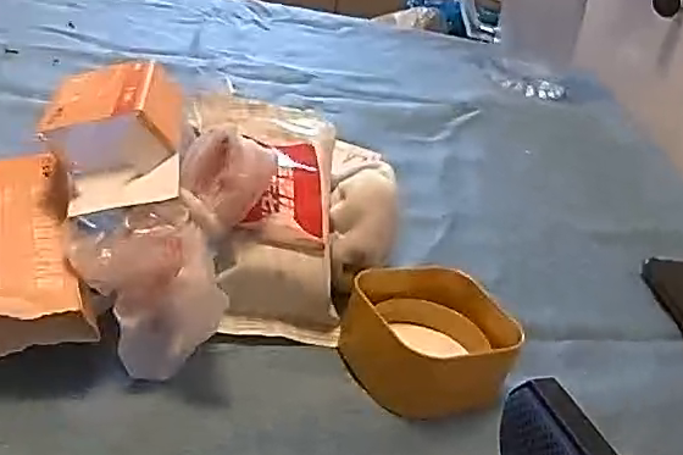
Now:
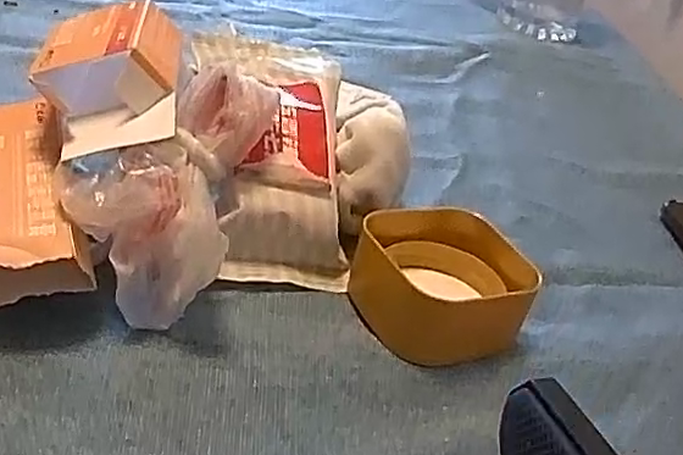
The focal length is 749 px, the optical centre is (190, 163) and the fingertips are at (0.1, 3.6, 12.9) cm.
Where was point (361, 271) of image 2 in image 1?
[352, 327]
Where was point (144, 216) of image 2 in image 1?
[148, 273]
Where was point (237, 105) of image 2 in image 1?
[237, 167]
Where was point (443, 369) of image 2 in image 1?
[428, 421]
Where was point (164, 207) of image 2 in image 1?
[167, 266]
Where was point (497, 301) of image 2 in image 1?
[481, 358]
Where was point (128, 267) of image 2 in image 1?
[132, 321]
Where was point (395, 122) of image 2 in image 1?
[387, 183]
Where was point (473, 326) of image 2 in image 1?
[458, 381]
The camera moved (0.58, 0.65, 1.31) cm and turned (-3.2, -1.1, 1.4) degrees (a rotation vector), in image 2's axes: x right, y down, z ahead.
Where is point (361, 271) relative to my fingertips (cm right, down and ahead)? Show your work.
Match in image 1: (352, 327)
Lens distortion: small
With the camera's turn undone = (352, 327) rotated by (3.2, 1.1, -1.4) degrees = (369, 280)
Shift in y = 280 − 271 = 9 px, too small to triangulate
Depth by eye ≈ 28.5 cm
Right of the camera ≈ 6.7 cm
Down from the camera ≈ 4.2 cm
From the fingertips = (right, down, depth) − fingertips = (6.7, 4.2, 28.5) − (0.1, 3.6, 12.9) = (6.6, 0.6, 15.6) cm
Between the fingers? no
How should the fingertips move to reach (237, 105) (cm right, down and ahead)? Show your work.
Match in image 1: (237, 167)
Lens distortion: small
With the camera's turn undone = (237, 167) rotated by (3.2, 1.1, -1.4) degrees = (251, 124)
Shift in y = 124 − 105 = 19 px
Pixels from centre = 124 − 163 = -39 px
Depth = (focal length × move down − pixels from centre × move ahead) / shift = (749 × 0.65 − (-39) × 1.31) / 19 = (486.85 − (-51.09)) / 19 = 537.94 / 19 = 28.3 cm
Right of the camera = (x − centre x) × depth / focal length = (237 − 190) × 28.3 / 749 = 1.8 cm
Down from the camera = (y − centre y) × depth / focal length = (105 − 163) × 28.3 / 749 = -2.2 cm
From the fingertips = (right, down, depth) − fingertips = (1.8, -2.2, 28.3) − (0.1, 3.6, 12.9) = (1.7, -5.8, 15.4) cm
Between the fingers? no
